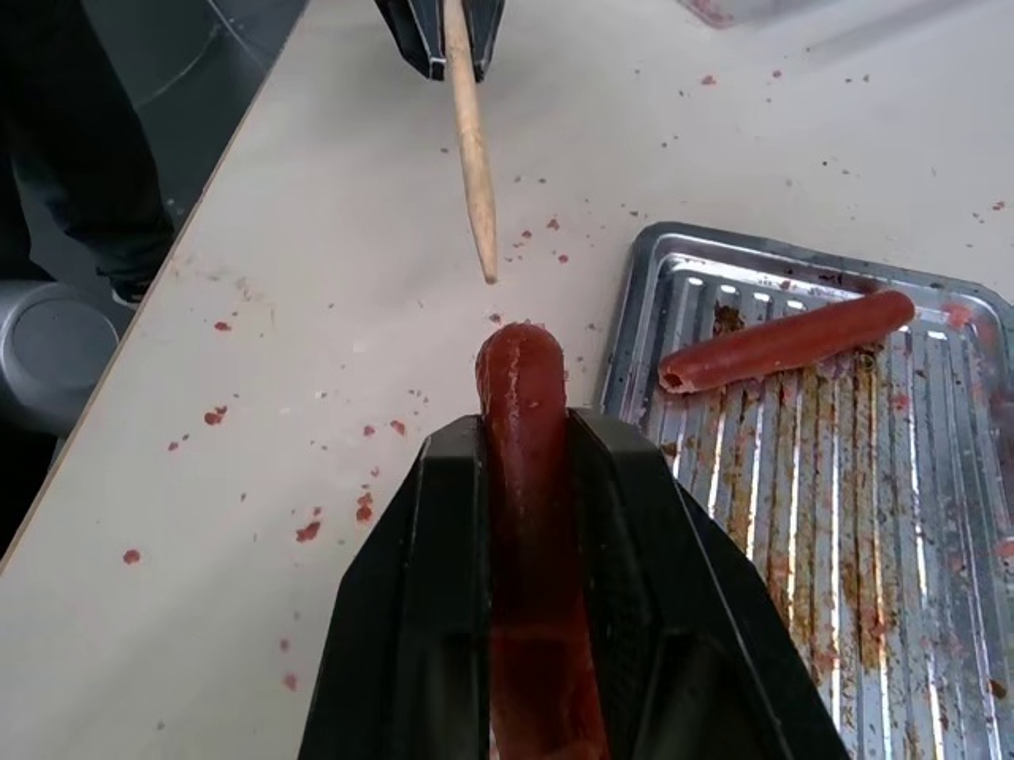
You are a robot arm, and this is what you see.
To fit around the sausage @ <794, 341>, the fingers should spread 16 mm.
